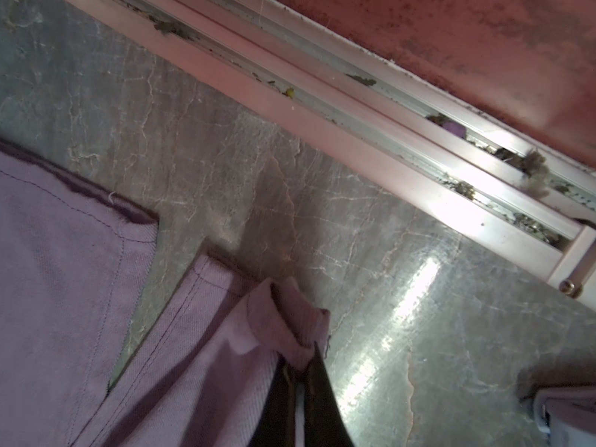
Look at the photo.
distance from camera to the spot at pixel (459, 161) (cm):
15.8
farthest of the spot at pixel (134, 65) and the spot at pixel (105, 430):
spot at pixel (105, 430)
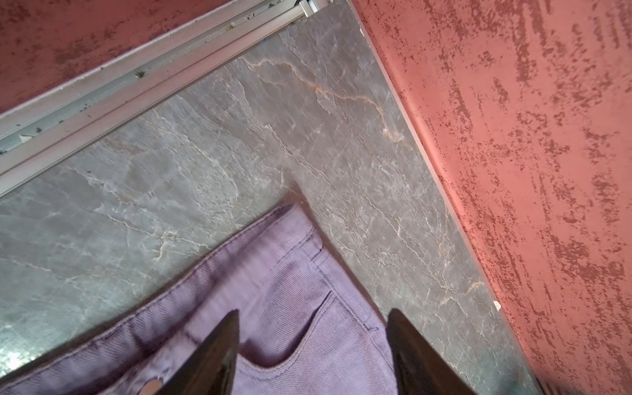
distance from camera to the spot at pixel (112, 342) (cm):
15.3
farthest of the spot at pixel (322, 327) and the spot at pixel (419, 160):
spot at pixel (419, 160)
